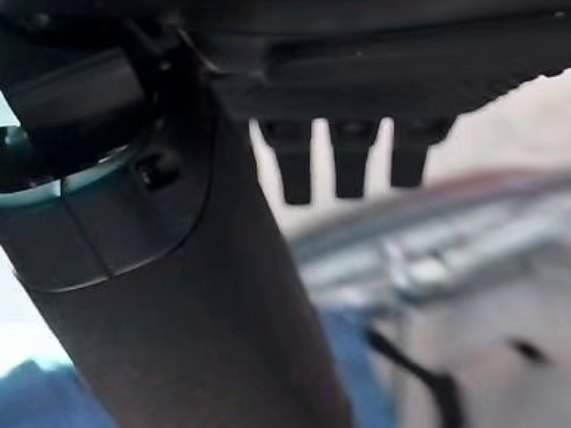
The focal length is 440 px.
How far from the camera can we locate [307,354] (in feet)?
0.247

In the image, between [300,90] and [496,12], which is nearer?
[496,12]

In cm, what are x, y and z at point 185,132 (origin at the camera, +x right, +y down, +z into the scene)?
(-1.4, -1.1, 6.3)

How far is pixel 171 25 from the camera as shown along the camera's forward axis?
2.32 inches

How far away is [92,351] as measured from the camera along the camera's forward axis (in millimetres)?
67

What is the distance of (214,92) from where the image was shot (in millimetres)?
73

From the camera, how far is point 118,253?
62 millimetres

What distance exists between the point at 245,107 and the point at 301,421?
5.7cm

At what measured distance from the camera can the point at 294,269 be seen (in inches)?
3.12

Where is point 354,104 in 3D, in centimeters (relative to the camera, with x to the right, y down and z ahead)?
(1.2, -2.0, 8.2)

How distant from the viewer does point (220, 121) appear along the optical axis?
0.067 m

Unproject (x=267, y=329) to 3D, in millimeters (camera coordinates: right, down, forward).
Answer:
(-3, 19, 70)

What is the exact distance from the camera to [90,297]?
0.210 ft

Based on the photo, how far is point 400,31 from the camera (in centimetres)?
6.0

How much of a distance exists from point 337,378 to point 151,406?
3.4cm

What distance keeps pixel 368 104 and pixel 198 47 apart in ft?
0.104

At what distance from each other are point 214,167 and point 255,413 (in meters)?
0.041

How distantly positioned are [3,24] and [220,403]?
2.40 inches

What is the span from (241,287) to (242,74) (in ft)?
0.108
